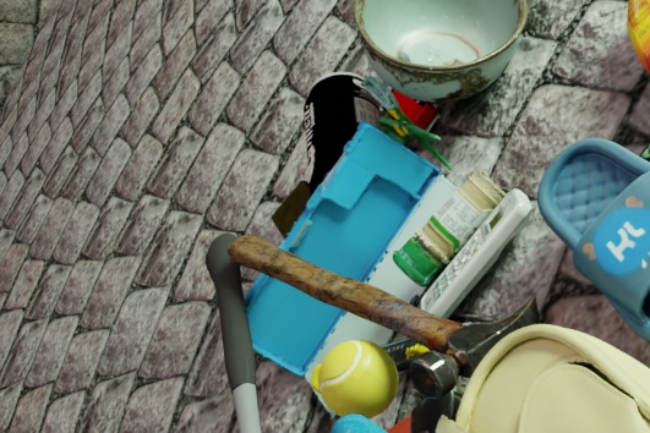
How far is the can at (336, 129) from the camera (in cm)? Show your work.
Opposite edges: (378, 104), (307, 181)
True size across the view: about 10.7 cm
Apparent size = sqrt((378 - 307)^2 + (181 - 104)^2) = 105 px
Focal length: about 1120 px
Depth = focal length * true size / apparent size = 1120 * 10.7 / 105 = 114.1 cm
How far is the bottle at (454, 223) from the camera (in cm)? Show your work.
Opposite edges: (495, 182), (404, 275)
True size across the view: about 11.2 cm
Apparent size = sqrt((495 - 404)^2 + (275 - 182)^2) = 130 px
Depth = focal length * true size / apparent size = 1120 * 11.2 / 130 = 96.5 cm
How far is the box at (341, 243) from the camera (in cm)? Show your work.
Opposite edges: (425, 158), (282, 367)
True size across the view: about 23.5 cm
Apparent size = sqrt((425 - 282)^2 + (367 - 158)^2) = 253 px
Depth = focal length * true size / apparent size = 1120 * 23.5 / 253 = 104.0 cm
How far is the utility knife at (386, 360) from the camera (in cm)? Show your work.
Opposite edges: (315, 367), (469, 370)
True size across the view: about 13.3 cm
Apparent size = sqrt((469 - 315)^2 + (370 - 367)^2) = 154 px
Depth = focal length * true size / apparent size = 1120 * 13.3 / 154 = 96.7 cm
